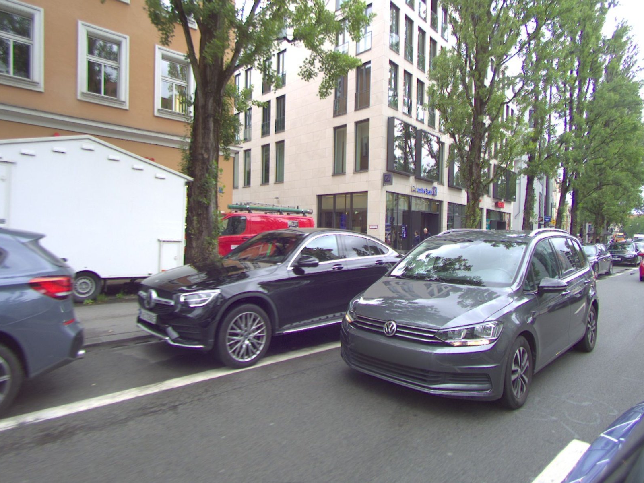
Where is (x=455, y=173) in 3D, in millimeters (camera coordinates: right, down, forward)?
(10303, -5049, 31707)

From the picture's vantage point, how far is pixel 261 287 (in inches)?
185

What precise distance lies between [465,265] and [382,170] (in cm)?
1892

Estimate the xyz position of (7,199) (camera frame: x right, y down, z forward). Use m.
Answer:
(-5.39, -0.70, 6.47)

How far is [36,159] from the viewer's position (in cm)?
674

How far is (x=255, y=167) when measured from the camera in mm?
33258

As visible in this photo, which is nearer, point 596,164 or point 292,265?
point 292,265

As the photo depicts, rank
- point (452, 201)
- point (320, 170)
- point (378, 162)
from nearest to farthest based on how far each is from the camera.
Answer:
1. point (378, 162)
2. point (320, 170)
3. point (452, 201)

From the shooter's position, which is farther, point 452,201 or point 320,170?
point 452,201

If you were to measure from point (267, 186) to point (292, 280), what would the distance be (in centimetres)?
2767

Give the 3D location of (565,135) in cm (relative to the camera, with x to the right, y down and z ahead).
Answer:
(1489, -627, 2565)

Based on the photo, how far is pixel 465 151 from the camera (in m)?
21.2

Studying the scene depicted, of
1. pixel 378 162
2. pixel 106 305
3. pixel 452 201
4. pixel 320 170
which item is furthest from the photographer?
pixel 452 201

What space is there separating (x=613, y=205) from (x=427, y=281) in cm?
5544

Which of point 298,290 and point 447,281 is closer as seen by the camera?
point 447,281

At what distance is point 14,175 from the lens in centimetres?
655

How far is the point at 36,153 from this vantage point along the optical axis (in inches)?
265

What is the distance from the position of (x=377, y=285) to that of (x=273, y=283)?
3.97 ft

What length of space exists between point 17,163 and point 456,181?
29.8 m

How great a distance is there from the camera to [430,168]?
40016 millimetres

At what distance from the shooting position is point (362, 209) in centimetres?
4181

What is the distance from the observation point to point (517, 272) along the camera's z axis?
4314 millimetres

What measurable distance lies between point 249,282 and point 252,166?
3007 cm
